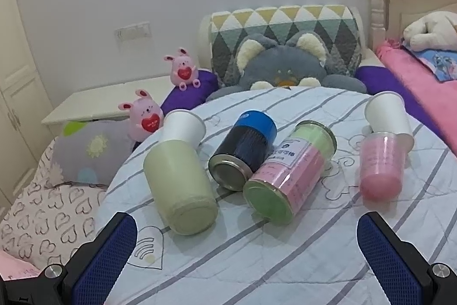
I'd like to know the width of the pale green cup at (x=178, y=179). ~69 millimetres
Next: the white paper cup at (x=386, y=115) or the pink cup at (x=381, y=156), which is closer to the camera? The pink cup
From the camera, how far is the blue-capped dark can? ~328 millimetres
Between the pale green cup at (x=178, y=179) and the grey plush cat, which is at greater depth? The grey plush cat
